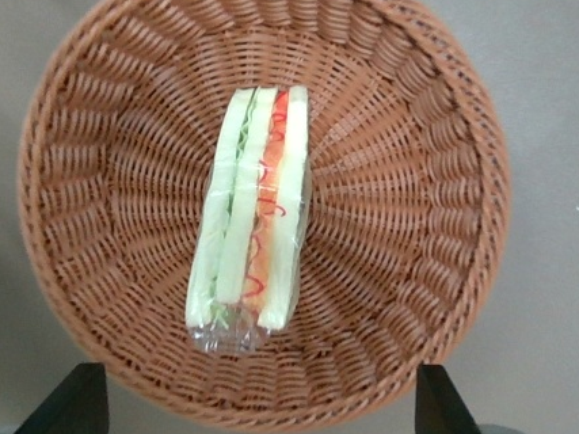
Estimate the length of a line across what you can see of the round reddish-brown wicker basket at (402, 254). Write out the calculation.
Physical size ≈ 29.1 cm
Edges: (19, 202), (508, 175)
Size in pixels = √((508 - 19)² + (202 - 175)²) = 490 px
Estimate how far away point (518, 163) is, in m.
0.348
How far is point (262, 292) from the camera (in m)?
0.250
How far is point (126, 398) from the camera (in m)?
0.402
